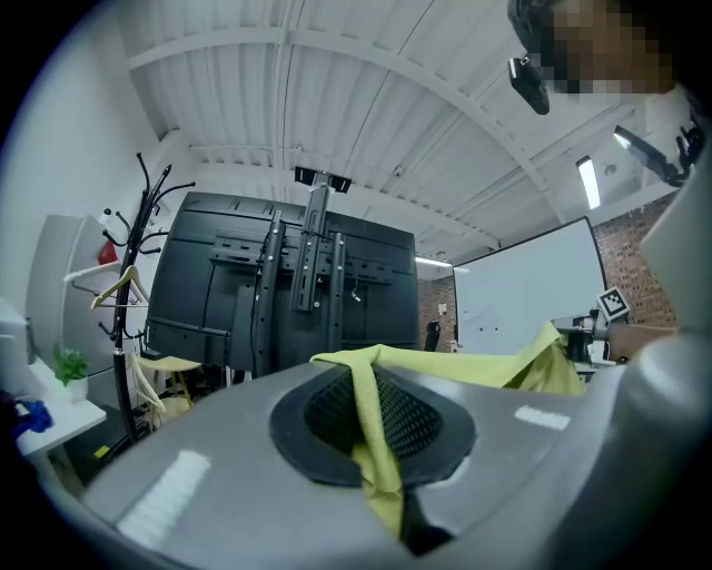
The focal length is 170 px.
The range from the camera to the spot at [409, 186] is 79.6 inches.
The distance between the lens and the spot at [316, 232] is 22.5 inches.
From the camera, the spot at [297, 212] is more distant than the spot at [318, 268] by 4.7 inches.
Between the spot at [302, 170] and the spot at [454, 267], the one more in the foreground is the spot at [302, 170].
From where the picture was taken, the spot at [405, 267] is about 31.5 inches away.
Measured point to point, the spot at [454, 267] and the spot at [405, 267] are 40.4 inches apart.
